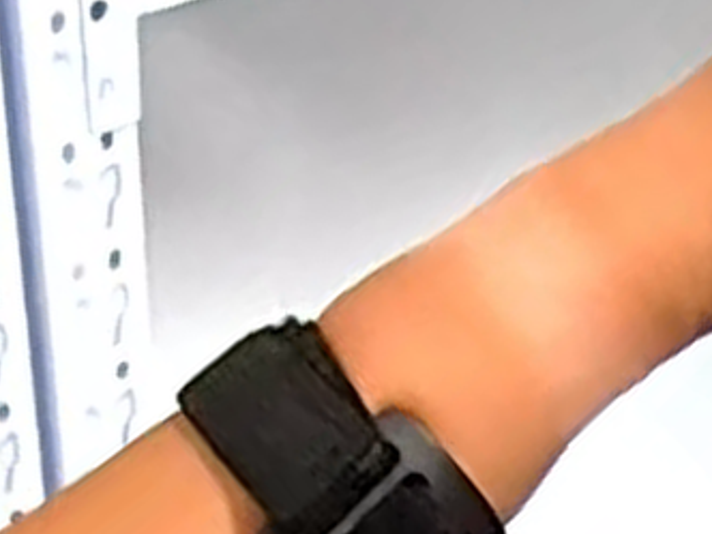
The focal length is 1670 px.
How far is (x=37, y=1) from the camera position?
2.183ft

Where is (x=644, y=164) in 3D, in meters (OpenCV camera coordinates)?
(0.054, -0.019, 0.308)

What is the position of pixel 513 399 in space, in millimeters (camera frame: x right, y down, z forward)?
(28, 23, 298)

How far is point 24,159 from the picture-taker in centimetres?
69.7

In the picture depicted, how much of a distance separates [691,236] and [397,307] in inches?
2.22

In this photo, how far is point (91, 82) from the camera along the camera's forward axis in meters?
0.694

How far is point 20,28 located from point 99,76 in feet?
0.140

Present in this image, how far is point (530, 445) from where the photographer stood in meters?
0.307

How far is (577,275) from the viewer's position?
0.299 m

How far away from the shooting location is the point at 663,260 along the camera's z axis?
294 millimetres

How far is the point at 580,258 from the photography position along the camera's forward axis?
0.301 m

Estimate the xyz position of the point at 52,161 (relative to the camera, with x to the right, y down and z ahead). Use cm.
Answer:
(-12.6, -4.4, 70.4)

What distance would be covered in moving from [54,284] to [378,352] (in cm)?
45.7

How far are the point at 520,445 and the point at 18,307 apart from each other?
468 millimetres

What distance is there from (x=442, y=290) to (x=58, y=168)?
0.424 metres

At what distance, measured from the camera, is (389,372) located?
300 millimetres

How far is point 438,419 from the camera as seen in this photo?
0.296 m
